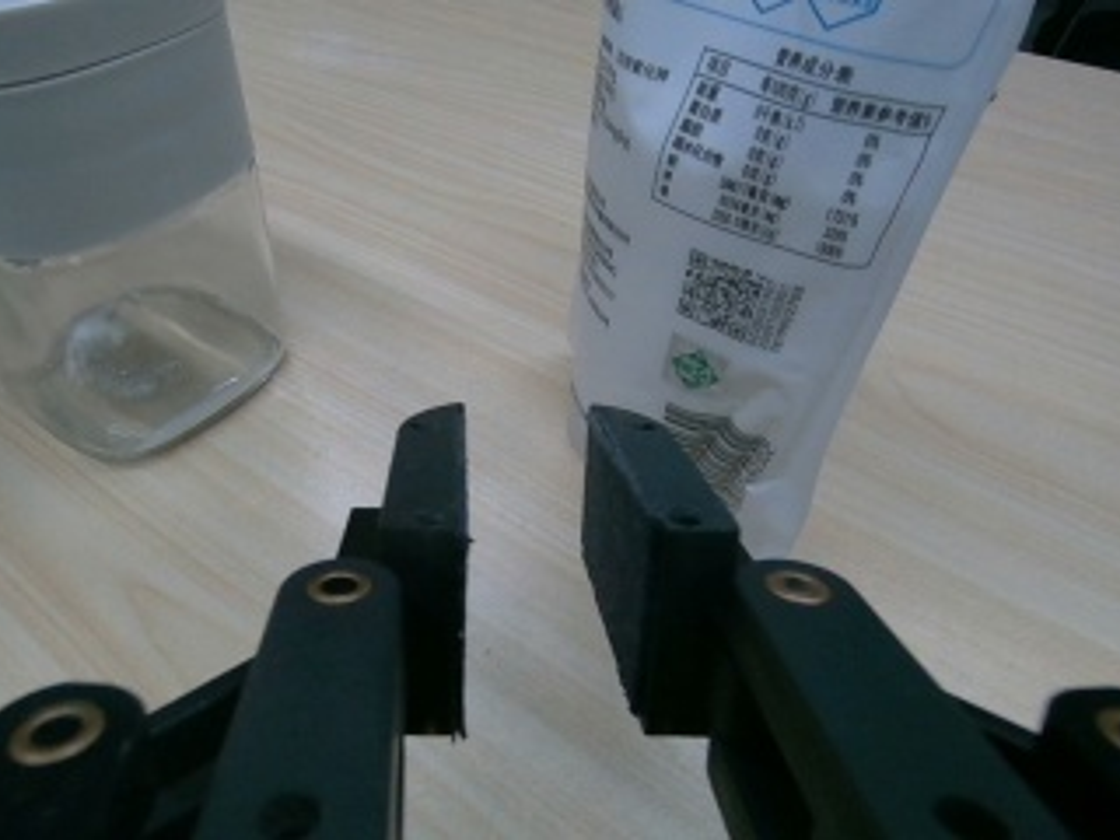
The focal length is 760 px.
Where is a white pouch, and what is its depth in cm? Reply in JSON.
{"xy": [789, 110], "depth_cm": 11.5}
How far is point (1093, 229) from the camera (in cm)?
30.4
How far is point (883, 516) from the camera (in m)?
0.20
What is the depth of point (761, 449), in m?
0.16
